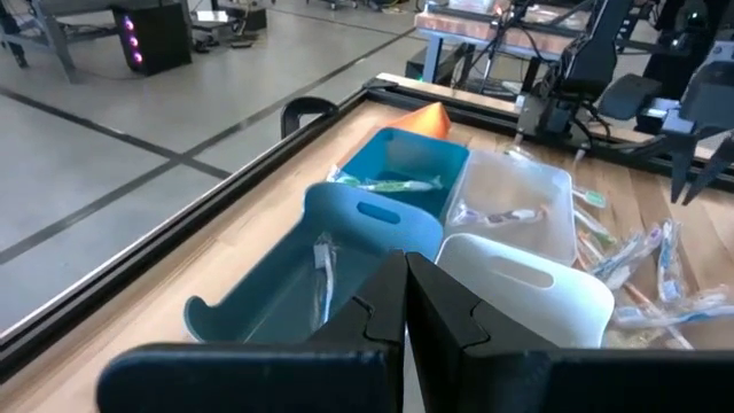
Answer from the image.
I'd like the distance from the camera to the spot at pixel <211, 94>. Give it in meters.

~2.840 meters.

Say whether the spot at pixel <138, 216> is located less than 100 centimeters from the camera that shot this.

No.

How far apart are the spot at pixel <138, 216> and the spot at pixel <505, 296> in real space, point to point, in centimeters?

~177.5 centimeters.

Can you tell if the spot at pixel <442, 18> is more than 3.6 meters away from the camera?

No.

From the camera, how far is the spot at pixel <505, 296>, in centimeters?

~34.5 centimeters.

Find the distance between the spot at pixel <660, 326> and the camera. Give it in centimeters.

~34.8 centimeters.

